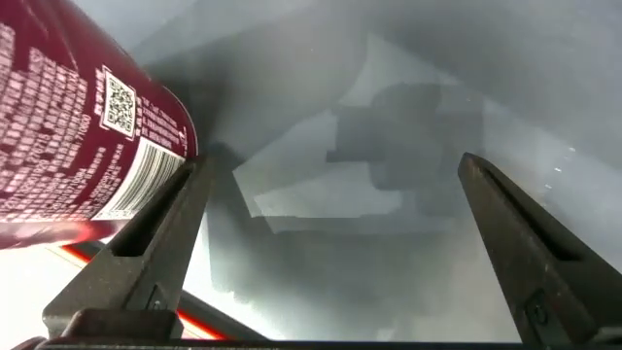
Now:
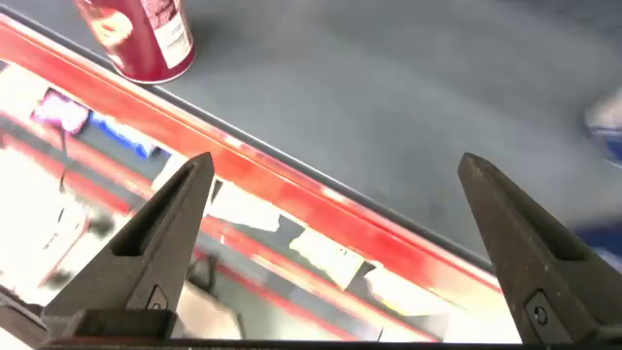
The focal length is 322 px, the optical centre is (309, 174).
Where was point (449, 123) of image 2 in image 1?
out of view
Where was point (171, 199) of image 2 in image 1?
on the gripper
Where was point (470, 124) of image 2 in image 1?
out of view
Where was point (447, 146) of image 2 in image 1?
out of view
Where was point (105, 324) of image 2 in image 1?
on the gripper
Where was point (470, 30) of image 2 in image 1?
out of view
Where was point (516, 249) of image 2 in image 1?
on the gripper
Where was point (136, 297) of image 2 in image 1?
on the gripper
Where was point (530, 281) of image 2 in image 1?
on the gripper
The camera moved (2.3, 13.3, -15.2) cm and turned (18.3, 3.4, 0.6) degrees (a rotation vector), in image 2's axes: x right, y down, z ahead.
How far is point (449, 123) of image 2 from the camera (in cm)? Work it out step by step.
In image 1: out of view, so can't triangulate
Depth by eye ≈ 27.5 cm
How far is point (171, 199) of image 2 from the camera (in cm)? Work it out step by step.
In image 1: it moves with the camera, so can't triangulate
Depth by eye ≈ 9.8 cm
